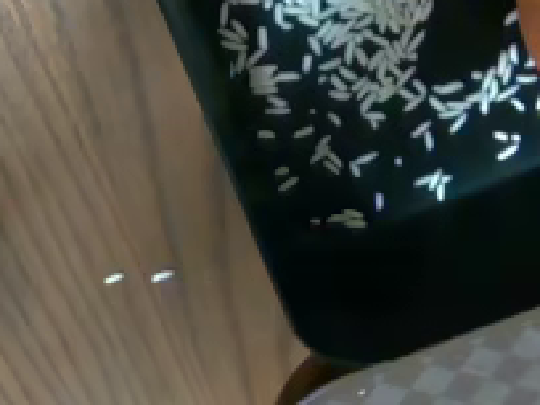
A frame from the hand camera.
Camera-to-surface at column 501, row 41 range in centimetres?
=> 23.4 cm
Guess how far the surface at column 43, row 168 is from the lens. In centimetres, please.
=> 22.7 cm
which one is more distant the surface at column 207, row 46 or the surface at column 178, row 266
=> The surface at column 178, row 266
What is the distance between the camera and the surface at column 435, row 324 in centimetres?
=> 24.2 cm
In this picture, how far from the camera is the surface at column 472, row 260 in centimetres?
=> 25.4 cm
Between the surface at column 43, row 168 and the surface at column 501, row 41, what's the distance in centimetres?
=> 12.7 cm
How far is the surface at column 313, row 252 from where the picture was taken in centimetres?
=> 25.7 cm
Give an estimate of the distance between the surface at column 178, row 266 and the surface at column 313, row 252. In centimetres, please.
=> 4.0 cm
